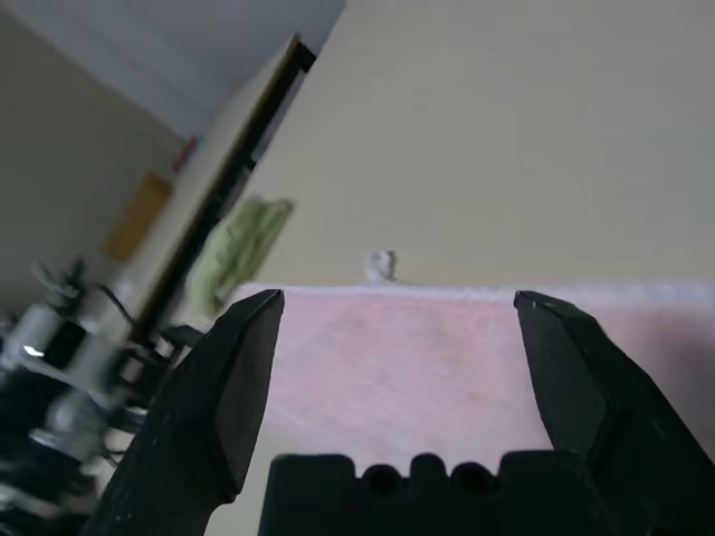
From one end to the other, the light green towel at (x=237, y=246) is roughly 16.6 centimetres.
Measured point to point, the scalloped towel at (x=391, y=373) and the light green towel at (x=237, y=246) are 34.3 centimetres apart.
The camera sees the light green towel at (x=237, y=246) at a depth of 55.2 centimetres.
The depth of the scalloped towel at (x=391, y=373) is 26.7 centimetres.
